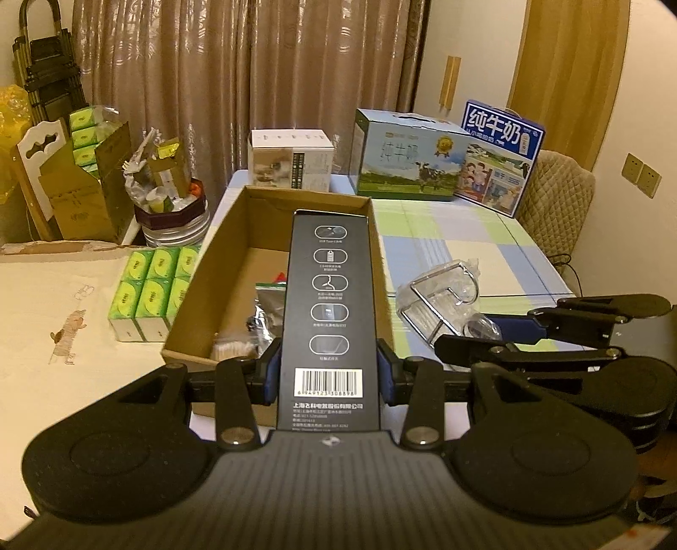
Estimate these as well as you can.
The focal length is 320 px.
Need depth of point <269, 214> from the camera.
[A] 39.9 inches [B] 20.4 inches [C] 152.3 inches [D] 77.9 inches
[B] 20.4 inches

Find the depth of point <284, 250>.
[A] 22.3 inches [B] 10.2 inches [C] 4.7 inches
[A] 22.3 inches

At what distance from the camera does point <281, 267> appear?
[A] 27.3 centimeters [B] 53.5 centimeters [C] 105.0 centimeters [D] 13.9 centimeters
[B] 53.5 centimeters

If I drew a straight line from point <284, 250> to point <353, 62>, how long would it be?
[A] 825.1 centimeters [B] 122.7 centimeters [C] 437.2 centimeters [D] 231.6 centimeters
[B] 122.7 centimeters

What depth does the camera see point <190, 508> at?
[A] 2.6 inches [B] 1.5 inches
[B] 1.5 inches

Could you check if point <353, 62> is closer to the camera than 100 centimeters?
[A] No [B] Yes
[A] No

